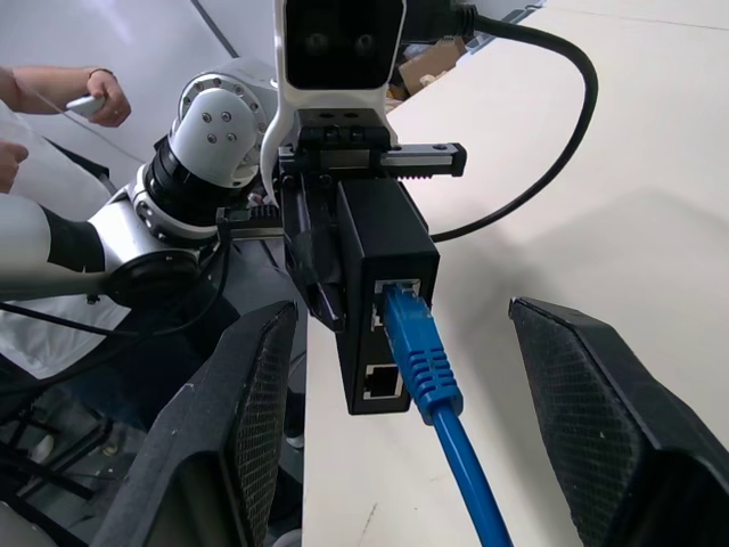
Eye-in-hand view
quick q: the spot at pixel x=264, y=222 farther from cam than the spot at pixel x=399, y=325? Yes.
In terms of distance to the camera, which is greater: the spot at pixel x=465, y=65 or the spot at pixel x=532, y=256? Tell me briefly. I think the spot at pixel x=465, y=65.
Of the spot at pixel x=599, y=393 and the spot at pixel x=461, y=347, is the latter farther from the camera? Yes.
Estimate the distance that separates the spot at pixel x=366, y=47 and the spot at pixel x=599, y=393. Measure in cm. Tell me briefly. Straight line: 13.7 centimeters.
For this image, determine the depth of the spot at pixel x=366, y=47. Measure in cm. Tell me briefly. I'd say 15.7 centimeters.
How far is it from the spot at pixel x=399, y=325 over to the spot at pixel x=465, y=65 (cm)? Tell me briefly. ~58.3 centimeters
